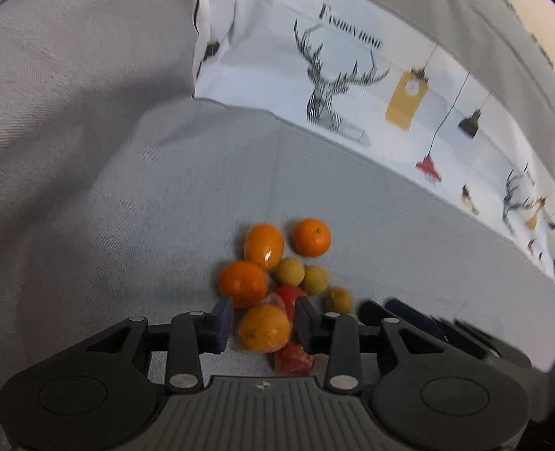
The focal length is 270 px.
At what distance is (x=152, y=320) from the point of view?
17.8 cm

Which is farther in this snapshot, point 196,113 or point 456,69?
point 456,69

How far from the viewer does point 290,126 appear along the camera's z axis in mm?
365

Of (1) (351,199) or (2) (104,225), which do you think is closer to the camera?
(2) (104,225)

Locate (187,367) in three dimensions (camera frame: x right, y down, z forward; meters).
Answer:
(-0.024, 0.038, 0.064)

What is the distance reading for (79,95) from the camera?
0.10 m

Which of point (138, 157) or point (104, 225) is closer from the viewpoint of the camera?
point (104, 225)

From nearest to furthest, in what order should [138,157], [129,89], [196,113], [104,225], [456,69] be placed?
[129,89] → [104,225] → [138,157] → [196,113] → [456,69]

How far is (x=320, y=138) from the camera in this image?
0.38 m

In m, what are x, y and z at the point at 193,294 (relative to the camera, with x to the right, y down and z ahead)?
(-0.066, 0.054, 0.202)

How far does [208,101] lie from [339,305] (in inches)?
11.56

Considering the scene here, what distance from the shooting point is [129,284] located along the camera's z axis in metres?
0.18

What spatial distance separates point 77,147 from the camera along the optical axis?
12.5 cm

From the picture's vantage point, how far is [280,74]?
39.7 centimetres

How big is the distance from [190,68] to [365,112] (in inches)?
12.23

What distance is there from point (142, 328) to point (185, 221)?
157 mm

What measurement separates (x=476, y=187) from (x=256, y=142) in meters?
0.56

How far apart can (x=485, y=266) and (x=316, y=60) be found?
49.0 cm

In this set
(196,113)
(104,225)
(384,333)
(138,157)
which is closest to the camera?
(384,333)

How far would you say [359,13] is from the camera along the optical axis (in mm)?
341

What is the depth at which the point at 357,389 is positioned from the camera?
0.06m

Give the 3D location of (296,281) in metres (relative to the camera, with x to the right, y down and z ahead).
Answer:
(0.016, 0.047, 0.226)
